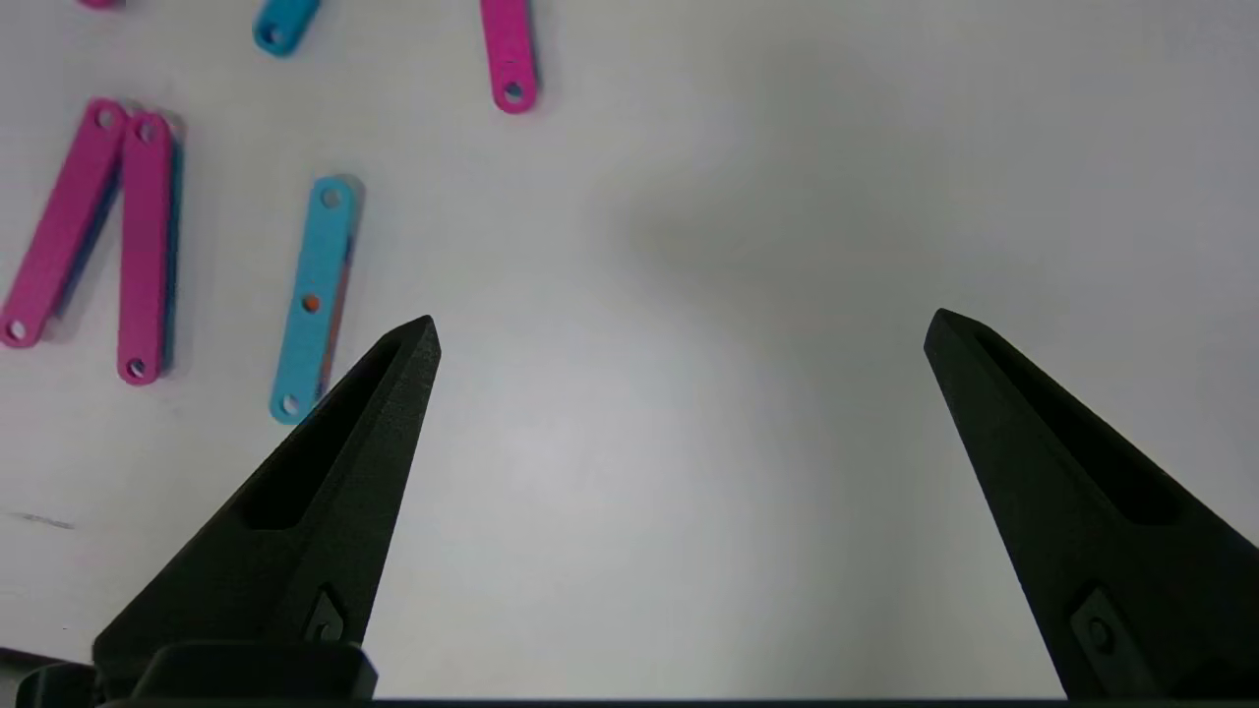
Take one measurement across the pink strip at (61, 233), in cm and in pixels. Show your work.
True size ≈ 12.9 cm
Opposite edges: (13, 346), (117, 103)
Size in the image = √((117 - 13)² + (346 - 103)²) = 264 px
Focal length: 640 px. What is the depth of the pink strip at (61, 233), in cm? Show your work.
Depth = focal length · true size / size in the image = 640 · 12.9 / 264 = 31.3 cm
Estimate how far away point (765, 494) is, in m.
0.31
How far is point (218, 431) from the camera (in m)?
0.32
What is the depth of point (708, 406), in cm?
31.0
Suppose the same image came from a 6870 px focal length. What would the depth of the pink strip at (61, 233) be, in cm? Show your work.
Depth = focal length · true size / size in the image = 6870 · 12.9 / 264 = 335.7 cm
